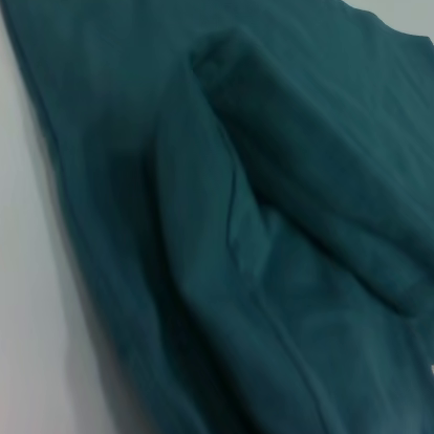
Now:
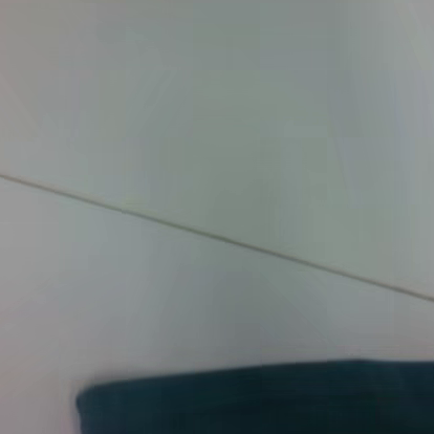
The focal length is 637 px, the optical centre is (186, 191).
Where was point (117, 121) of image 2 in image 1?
out of view
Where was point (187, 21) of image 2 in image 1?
out of view
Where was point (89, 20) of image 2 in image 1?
out of view
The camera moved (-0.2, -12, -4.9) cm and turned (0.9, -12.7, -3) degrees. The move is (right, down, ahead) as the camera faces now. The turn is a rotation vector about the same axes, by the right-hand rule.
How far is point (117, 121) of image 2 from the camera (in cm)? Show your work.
Same point in image 1: out of view, so can't triangulate
Depth by eye ≈ 38.2 cm
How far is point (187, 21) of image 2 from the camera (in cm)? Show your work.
Same point in image 1: out of view, so can't triangulate
Depth by eye ≈ 47.5 cm
